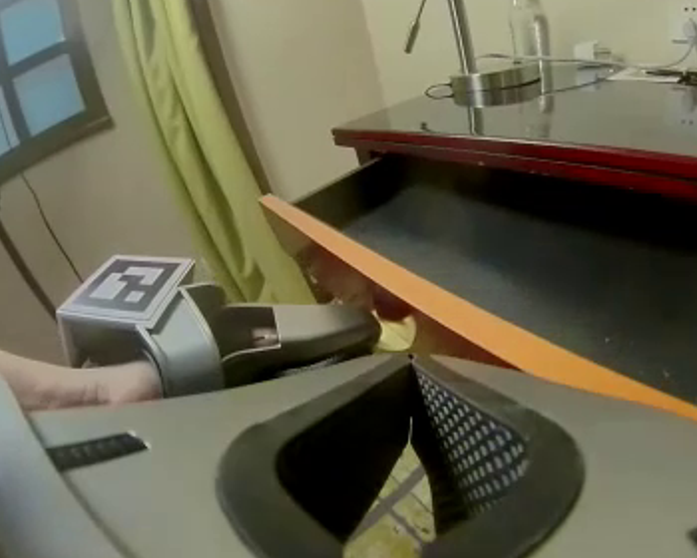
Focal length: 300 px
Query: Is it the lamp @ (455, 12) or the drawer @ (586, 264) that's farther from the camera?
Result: The lamp
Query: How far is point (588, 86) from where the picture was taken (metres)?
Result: 0.288 m
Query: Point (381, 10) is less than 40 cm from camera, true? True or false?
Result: False
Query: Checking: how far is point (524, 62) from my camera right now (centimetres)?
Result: 40.5 cm
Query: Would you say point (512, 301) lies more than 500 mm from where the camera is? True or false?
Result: False
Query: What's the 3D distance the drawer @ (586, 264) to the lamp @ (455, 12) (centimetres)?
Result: 49.1 cm
